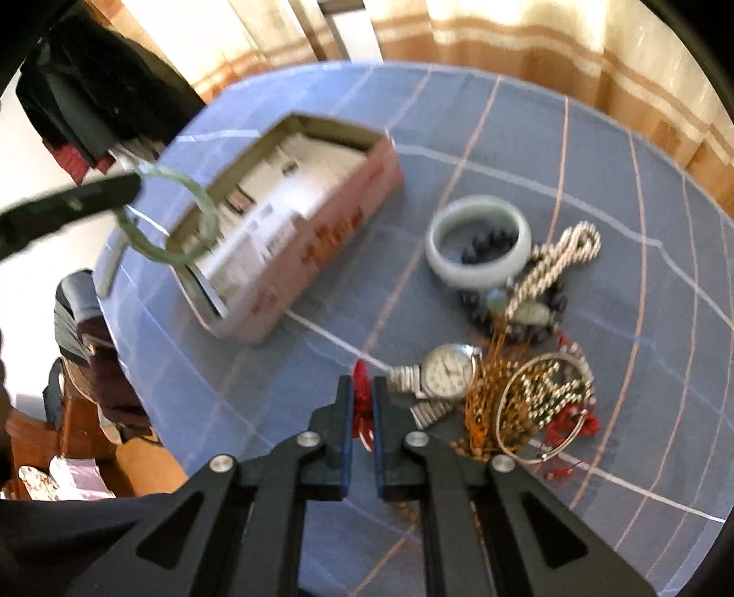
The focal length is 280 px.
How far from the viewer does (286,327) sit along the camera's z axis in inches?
8.19

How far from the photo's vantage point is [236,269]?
0.24m

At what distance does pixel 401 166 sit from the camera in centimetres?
22.5

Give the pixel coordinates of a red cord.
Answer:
(363,399)

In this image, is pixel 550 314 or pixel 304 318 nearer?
pixel 550 314

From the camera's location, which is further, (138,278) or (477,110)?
(138,278)

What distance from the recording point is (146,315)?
0.27 metres

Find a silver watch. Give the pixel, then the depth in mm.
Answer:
(447,369), 158 mm

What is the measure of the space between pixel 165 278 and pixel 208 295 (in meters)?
0.10

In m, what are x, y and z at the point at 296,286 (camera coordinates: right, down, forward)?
(-0.047, -0.020, 0.206)

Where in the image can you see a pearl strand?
[573,252]

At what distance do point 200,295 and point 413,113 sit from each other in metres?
0.29

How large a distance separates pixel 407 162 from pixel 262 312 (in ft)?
0.58

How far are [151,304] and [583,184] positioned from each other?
471 millimetres

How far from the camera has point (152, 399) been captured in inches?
9.06

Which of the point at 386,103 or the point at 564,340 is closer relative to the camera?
the point at 564,340

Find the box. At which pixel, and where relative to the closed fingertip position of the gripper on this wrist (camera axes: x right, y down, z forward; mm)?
(320, 238), offset (-29, -89, 65)

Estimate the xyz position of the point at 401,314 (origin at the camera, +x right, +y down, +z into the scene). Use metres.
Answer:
(0.028, 0.001, 0.186)

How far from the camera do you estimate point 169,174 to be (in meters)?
0.11

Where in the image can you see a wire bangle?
[546, 404]

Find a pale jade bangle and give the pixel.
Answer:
(477, 271)

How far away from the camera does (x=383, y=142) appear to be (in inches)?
6.96

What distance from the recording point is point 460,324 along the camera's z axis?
172 millimetres
